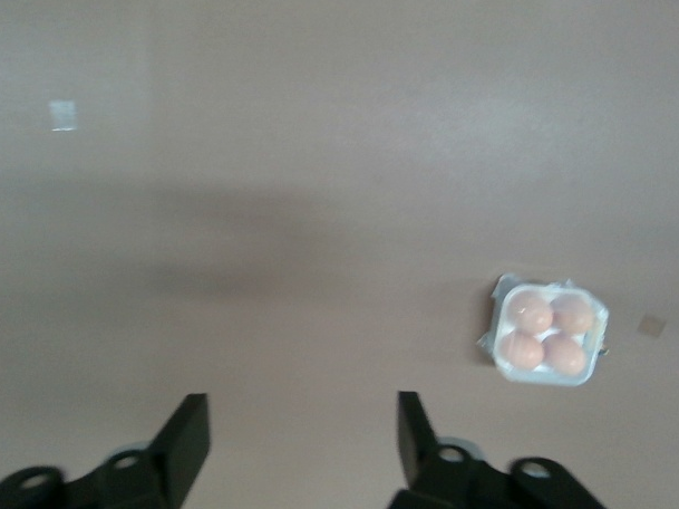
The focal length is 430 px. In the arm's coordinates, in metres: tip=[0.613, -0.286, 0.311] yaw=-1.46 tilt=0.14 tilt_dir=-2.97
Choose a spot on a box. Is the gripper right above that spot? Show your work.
Box: at (534, 377)
Going straight down, the gripper lands at: (319, 238)
Offset right in the image ≈ 0.230 m
Offset up in the image ≈ -0.148 m
Image right, in the arm's axes = (cos(yaw), sin(yaw)) = (cos(-1.46), sin(-1.46)) = (0.111, -0.994)
Image up, in the arm's axes = (-sin(yaw), cos(yaw)) = (0.994, 0.111)
Move = offset right × image right + offset up × image up = 0.230 × (0.111, -0.994) + (-0.148) × (0.994, 0.111) = (-0.122, -0.245) m
Target = tip + move = (0.613, -0.286) + (-0.122, -0.245) = (0.491, -0.531) m
Length of the move = √((-0.122)² + (-0.245)²) = 0.274 m
Lined up (within 0.02 m)? 0.274 ≥ 0.02, so no
